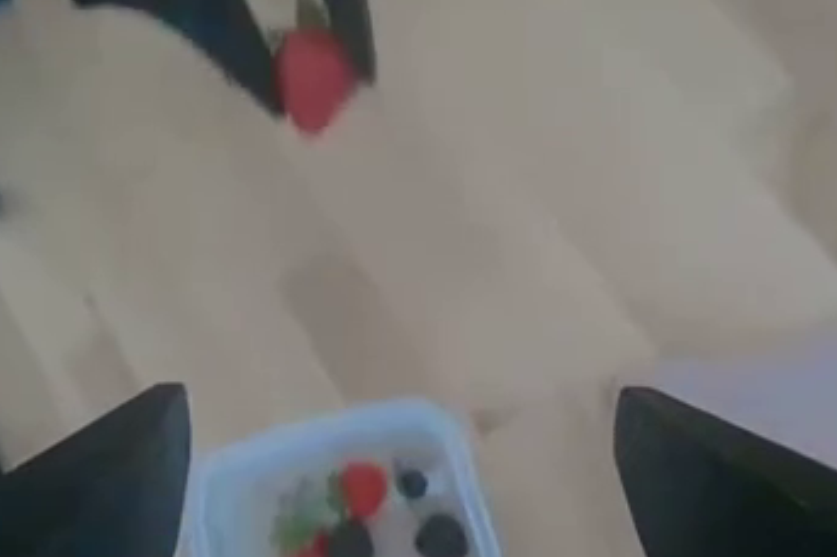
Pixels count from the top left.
in the cam frame, jaws up or down toward the red strawberry near (361, 485)
Answer in JSON. Answer: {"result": "down"}
fingertips to the red strawberry near (361, 485), forward component along the approach axis only? Give it in m. Answer in JSON. Answer: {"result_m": 0.232}
Is the red strawberry near (361, 485) left or right of the gripper, and by how much? Give it in m. Answer in JSON. Count right as positive. Answer: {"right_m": -0.004}
